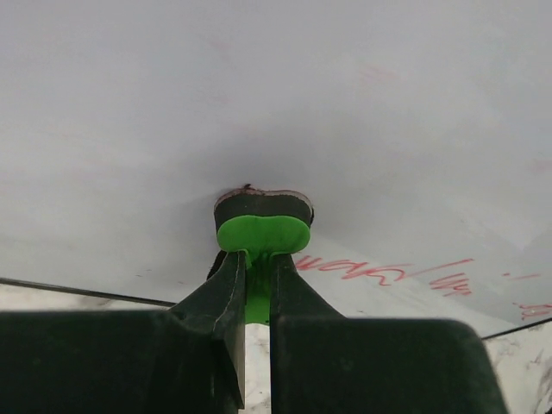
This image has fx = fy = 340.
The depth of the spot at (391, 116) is 4.4 in.
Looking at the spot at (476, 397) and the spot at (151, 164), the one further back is the spot at (151, 164).
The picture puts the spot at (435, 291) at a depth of 8.2 in.
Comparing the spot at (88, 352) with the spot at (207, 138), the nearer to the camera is the spot at (88, 352).
